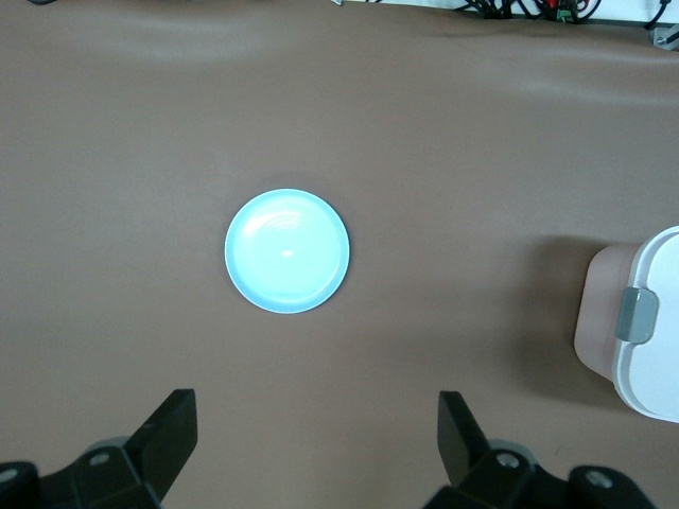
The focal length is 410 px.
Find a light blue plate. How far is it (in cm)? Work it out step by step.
Pixel: (286, 246)
Opposite edges: (225, 251), (349, 251)
Size in pixels = 349 - 225 = 124 px
Real size ≈ 18.7 cm
Distance = focal length * real size / size in pixels = 410 * 18.7 / 124 = 61.8 cm
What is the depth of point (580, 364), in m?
0.643
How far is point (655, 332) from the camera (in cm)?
48.6
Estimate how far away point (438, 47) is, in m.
0.624
